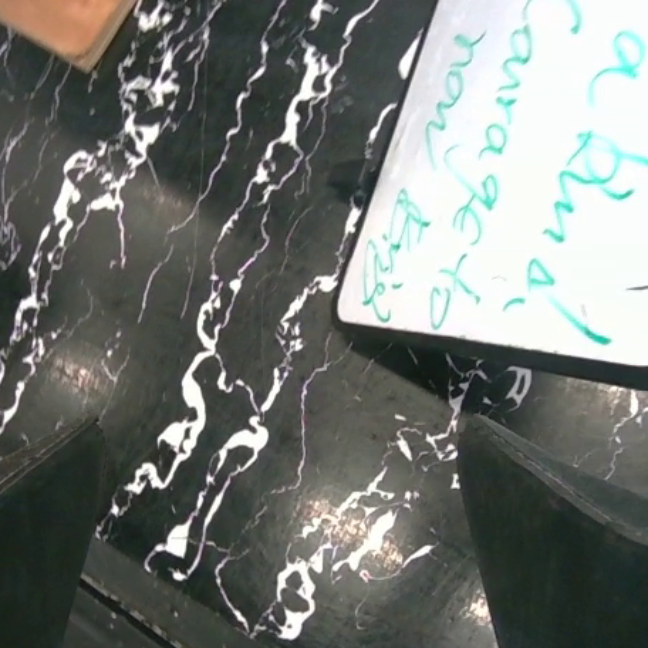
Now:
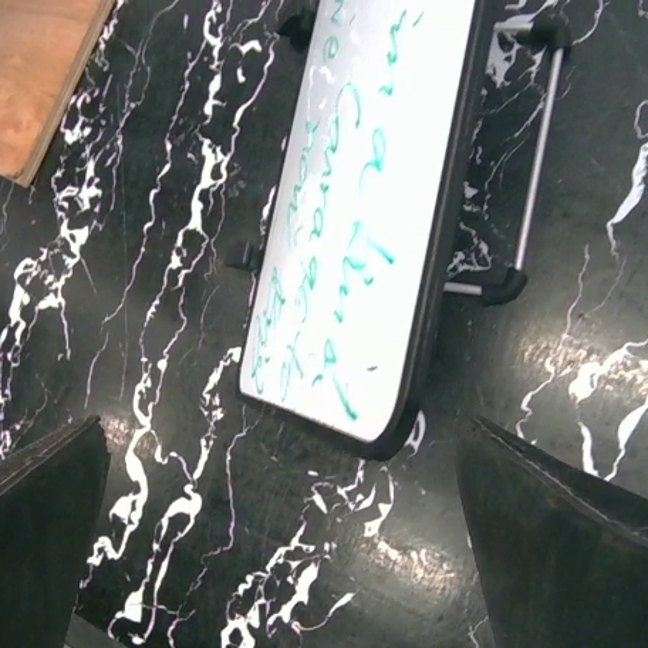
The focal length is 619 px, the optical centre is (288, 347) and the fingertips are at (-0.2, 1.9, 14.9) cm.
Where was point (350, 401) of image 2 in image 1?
[592, 324]
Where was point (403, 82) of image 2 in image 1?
out of view
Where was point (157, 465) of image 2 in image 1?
[219, 392]
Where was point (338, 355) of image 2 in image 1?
[560, 277]
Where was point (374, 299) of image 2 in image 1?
[637, 213]
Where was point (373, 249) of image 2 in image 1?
[627, 160]
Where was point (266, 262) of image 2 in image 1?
[383, 184]
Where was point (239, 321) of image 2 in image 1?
[331, 248]
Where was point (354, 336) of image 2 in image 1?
[594, 254]
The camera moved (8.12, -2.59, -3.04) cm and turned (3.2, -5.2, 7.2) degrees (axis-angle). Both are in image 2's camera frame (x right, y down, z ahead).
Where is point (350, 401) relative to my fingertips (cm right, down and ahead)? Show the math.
Same point in image 1: (592, 324)
Lens distortion: small
Without the rotation = (592, 324) rotated by (-3.2, 5.2, -7.2) degrees = (661, 315)
Parallax in x = 661 − 350 = 311 px
Pixels from centre = 661 − 288 = 373 px
Depth = (focal length × move right − pixels from centre × move ahead) / parallax = (619 × 8.12 − 373 × (-3.04)) / 311 = (5026.28 − (-1133.92)) / 311 = 6160.2 / 311 = 19.8 cm
Right of the camera = (x − centre x) × depth / focal length = (350 − 288) × 19.8 / 619 = 2.0 cm
Down from the camera = (y − centre y) × depth / focal length = (401 − 347) × 19.8 / 619 = 1.7 cm
From the fingertips = (right, down, depth) − fingertips = (2.0, 1.7, 19.8) − (-0.2, 1.9, 14.9) = (2.2, -0.2, 4.9) cm
Between the fingers? no
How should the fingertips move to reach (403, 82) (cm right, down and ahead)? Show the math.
Same point in image 1: out of view, so can't triangulate
Estimated depth ≈ 21.0 cm
Right of the camera = (x − centre x) × depth / focal length = (403 − 288) × 21.0 / 619 = 3.9 cm
Down from the camera = (y − centre y) × depth / focal length = (82 − 347) × 21.0 / 619 = -9.0 cm
From the fingertips = (right, down, depth) − fingertips = (3.9, -9.0, 21.0) − (-0.2, 1.9, 14.9) = (4.1, -10.9, 6.1) cm
Between the fingers? no
